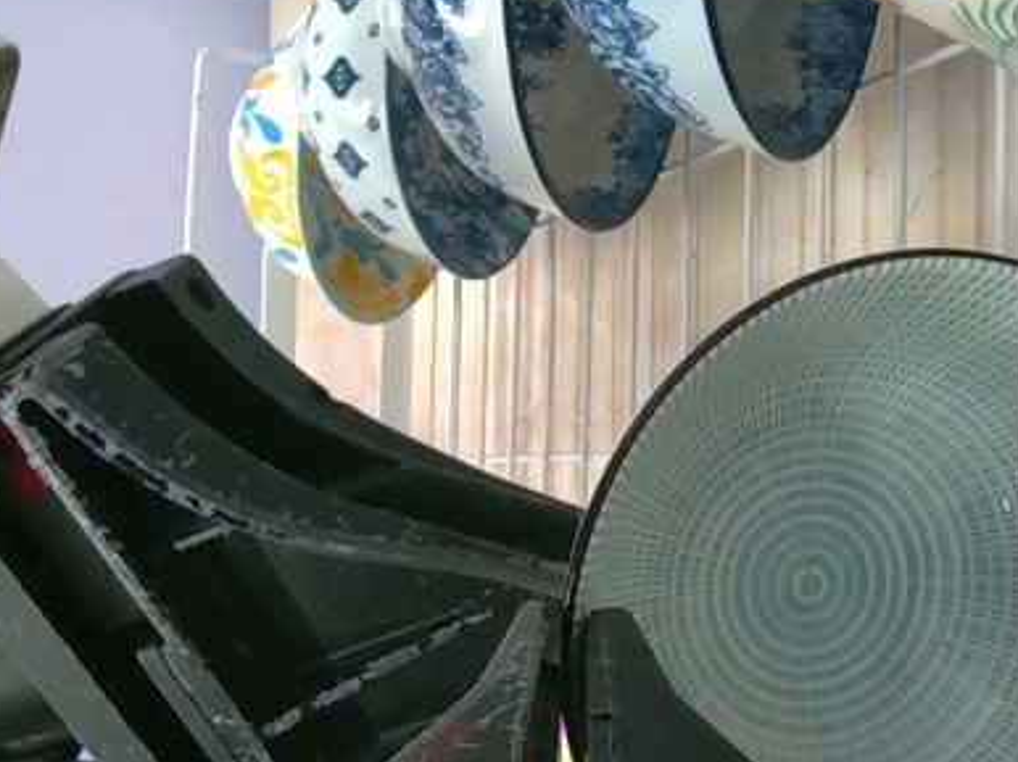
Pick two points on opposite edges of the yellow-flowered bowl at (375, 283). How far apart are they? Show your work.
True size ≈ 9.8 cm
Edge pixels: (248, 91), (387, 319)
Apparent size = √((387 − 248)² + (319 − 91)²) = 267 px
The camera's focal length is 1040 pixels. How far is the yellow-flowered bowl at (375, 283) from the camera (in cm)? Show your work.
Depth = focal length × true size ÷ apparent size = 1040 × 9.8 ÷ 267 = 38.2 cm
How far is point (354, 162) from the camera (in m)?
0.293
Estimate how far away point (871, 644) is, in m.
0.171
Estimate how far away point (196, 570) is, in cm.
18.2
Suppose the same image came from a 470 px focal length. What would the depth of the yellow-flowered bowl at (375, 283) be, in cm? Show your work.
Depth = focal length × true size ÷ apparent size = 470 × 9.8 ÷ 267 = 17.3 cm
